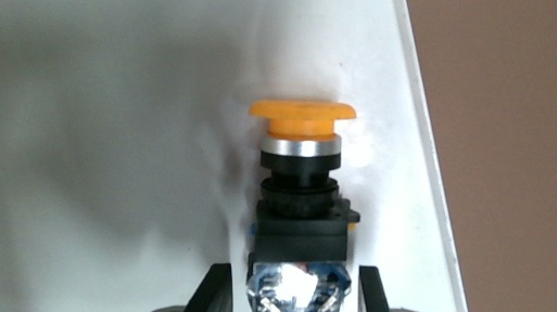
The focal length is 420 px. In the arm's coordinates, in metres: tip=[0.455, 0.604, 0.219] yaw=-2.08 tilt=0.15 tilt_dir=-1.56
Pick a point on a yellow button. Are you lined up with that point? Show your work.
Yellow button: at (300, 200)
Going straight down, the gripper lands at: (297, 289)
Offset right in the image ≈ 0.000 m
Offset up in the image ≈ 0.037 m
Image right, in the arm's axes = (cos(yaw), sin(yaw)) = (cos(-2.08), sin(-2.08)) = (-0.487, -0.873)
Image up, in the arm's axes = (-sin(yaw), cos(yaw)) = (0.873, -0.487)
Move = offset right · image right + offset up · image up = 0.000 · (-0.487, -0.873) + 0.037 · (0.873, -0.487) = (0.032, -0.018) m
New position = tip + move = (0.455, 0.604) + (0.032, -0.018) = (0.487, 0.586) m
Distance to move = √(0.032² + (-0.018)²) = 0.037 m
Lined up (within 0.02 m)? 0.037 ≥ 0.02, so no
